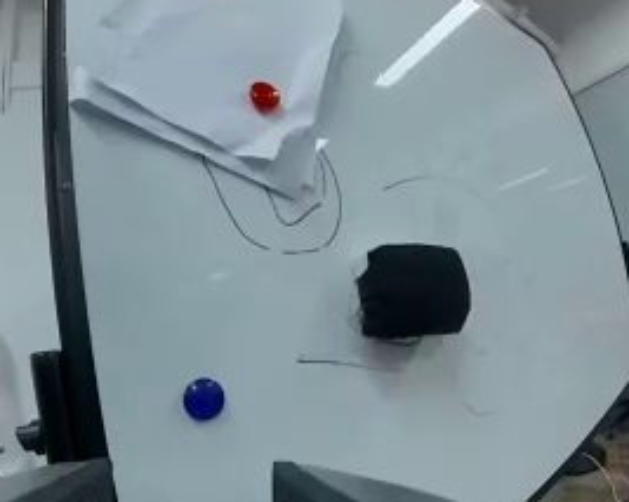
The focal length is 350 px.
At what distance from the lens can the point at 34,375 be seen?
0.16 metres

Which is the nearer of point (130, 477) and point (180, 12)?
point (130, 477)

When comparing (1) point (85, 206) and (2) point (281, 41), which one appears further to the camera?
(2) point (281, 41)

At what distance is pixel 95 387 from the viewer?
0.19 m

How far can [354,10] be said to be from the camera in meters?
0.46

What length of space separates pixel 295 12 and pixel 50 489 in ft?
1.51

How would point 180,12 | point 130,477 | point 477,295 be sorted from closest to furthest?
point 130,477, point 180,12, point 477,295

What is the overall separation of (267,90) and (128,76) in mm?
125

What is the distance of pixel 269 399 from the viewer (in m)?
0.25

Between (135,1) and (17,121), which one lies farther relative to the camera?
(17,121)

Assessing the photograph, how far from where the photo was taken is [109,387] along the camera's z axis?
192 millimetres

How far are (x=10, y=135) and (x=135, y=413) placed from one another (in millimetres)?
1293

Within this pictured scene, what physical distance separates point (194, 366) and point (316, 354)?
0.10 m

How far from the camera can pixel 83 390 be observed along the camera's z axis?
0.18 metres

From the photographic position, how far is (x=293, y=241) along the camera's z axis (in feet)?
0.98

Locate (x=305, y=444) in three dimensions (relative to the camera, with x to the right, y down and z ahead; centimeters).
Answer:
(0.0, 15.0, 26.1)

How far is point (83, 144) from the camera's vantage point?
22.1 centimetres

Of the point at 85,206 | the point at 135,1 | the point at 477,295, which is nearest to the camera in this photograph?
the point at 85,206

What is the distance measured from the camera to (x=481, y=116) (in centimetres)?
55.1

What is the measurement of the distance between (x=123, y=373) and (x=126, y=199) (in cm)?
12.6

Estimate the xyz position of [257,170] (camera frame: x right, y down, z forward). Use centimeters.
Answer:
(-4.5, -6.7, 29.4)

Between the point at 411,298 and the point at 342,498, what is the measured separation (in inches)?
8.95

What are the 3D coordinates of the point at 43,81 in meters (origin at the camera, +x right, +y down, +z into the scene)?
(-0.204, -0.147, 0.217)
